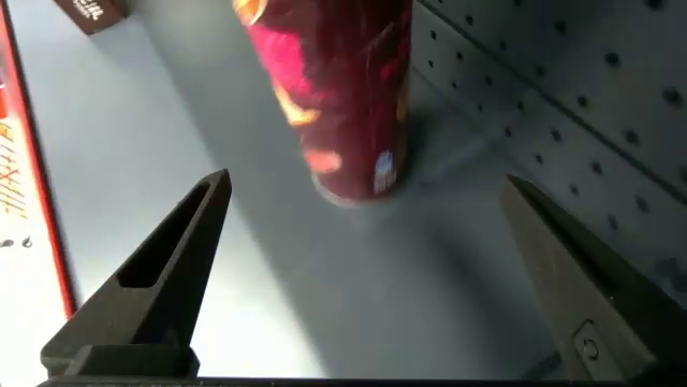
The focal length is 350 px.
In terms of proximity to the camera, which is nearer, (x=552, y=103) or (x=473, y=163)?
(x=552, y=103)

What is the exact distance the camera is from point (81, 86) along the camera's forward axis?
0.342 meters

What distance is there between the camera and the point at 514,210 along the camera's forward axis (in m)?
0.109

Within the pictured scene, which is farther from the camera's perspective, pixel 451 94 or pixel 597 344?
pixel 451 94

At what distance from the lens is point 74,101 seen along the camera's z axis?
33.4 cm

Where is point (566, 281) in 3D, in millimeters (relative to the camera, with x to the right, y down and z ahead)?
(54, 21, 85)

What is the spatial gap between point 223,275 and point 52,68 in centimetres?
31.3

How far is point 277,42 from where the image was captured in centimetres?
12.8

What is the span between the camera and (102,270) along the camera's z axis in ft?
0.819

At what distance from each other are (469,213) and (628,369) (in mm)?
165

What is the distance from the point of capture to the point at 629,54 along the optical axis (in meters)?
0.121

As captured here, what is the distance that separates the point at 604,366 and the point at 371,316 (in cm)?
14.8

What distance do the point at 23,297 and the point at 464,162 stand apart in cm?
32.3

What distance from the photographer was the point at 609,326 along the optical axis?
0.233ft

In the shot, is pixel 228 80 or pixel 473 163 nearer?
pixel 473 163

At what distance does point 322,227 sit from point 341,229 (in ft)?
0.044

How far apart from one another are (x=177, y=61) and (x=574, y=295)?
1.193 feet

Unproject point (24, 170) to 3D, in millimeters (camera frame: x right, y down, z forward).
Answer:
(-272, -19, 298)

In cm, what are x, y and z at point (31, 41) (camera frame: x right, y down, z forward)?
(-34.3, -16.7, 38.6)

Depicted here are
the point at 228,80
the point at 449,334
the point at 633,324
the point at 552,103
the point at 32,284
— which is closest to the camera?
the point at 633,324

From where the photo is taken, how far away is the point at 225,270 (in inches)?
9.31

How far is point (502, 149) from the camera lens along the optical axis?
0.697 ft

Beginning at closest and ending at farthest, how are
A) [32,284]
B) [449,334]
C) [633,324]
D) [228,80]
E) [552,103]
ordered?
[633,324]
[552,103]
[449,334]
[32,284]
[228,80]
